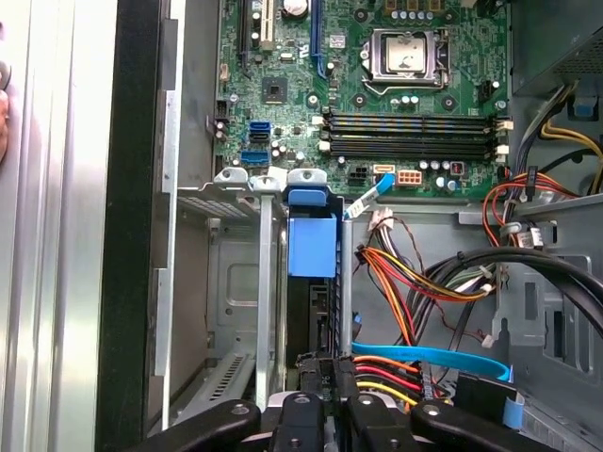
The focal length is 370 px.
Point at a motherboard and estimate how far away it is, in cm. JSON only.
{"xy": [359, 89], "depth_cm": 31.6}
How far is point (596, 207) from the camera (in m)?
0.22
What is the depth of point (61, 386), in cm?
32.1
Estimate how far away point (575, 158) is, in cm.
31.9
